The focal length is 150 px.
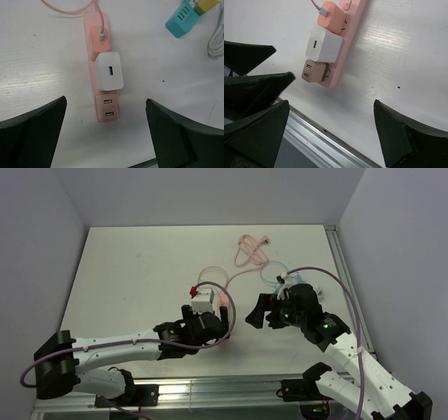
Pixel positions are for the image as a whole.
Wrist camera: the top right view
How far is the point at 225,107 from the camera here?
156 mm

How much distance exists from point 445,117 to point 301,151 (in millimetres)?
343

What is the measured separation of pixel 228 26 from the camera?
59.2 cm

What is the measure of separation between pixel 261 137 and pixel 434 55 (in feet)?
0.834

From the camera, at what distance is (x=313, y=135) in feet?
1.224

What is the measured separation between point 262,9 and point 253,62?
0.297 metres

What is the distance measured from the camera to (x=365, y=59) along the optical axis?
0.950 ft

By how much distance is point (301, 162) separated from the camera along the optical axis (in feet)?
1.317

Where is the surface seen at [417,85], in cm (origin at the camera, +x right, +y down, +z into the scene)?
(13.4, 0.2, 24.3)

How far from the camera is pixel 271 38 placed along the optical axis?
445mm

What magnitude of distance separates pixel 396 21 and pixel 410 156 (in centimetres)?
24.1

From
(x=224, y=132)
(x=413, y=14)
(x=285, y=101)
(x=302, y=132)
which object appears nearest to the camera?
(x=224, y=132)

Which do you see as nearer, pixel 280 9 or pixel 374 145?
pixel 374 145

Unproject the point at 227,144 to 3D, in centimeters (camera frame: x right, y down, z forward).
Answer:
(-4.9, 2.7, 6.7)

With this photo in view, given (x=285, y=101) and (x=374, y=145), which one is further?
(x=374, y=145)

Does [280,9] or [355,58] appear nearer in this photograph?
[355,58]

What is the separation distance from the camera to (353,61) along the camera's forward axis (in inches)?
11.97

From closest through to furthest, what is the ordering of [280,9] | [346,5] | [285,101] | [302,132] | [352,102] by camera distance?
[285,101]
[346,5]
[352,102]
[302,132]
[280,9]

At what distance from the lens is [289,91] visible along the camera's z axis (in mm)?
413

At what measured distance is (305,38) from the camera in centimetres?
37.1

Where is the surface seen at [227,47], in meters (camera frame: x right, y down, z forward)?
(-0.164, -0.056, 0.222)

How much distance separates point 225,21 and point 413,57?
71.6 centimetres

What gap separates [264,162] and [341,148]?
0.254m
